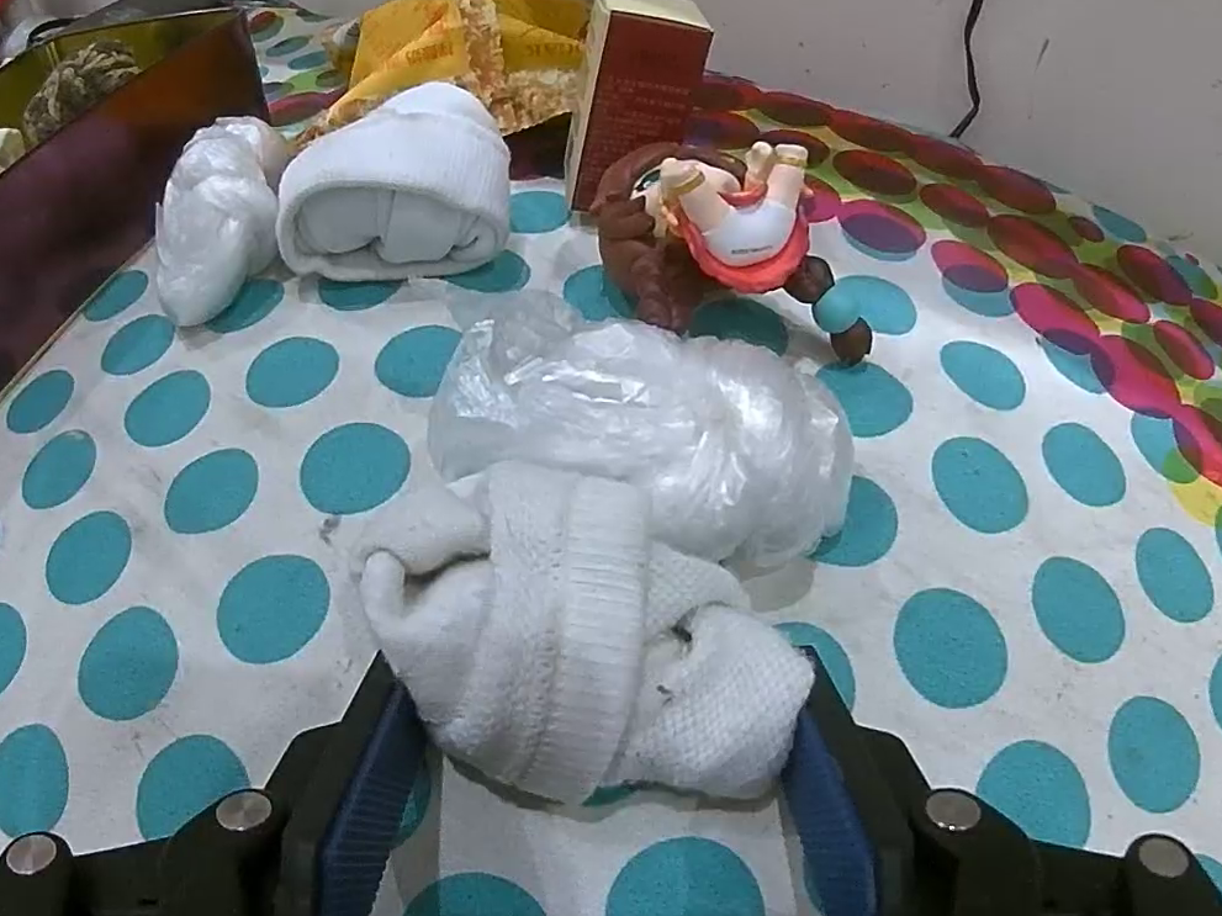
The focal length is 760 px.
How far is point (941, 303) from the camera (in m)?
0.19
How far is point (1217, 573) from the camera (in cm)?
13.6
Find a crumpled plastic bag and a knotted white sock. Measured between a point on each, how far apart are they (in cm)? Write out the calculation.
Crumpled plastic bag: pixel (665, 424), depth ≈ 11.8 cm
Knotted white sock: pixel (591, 658), depth ≈ 9.5 cm
Gap in the image plane ≈ 3.3 cm
Depth gap = 11.8 − 9.5 = 2.3 cm
Straight-line distance = √(gap in the image plane² + depth gap²) = √(3.3² + 2.3²) = 4.0 cm
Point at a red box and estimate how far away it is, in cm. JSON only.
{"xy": [640, 91], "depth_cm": 17.9}
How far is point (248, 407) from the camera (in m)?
0.17
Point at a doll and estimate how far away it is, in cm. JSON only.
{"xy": [726, 227], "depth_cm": 14.7}
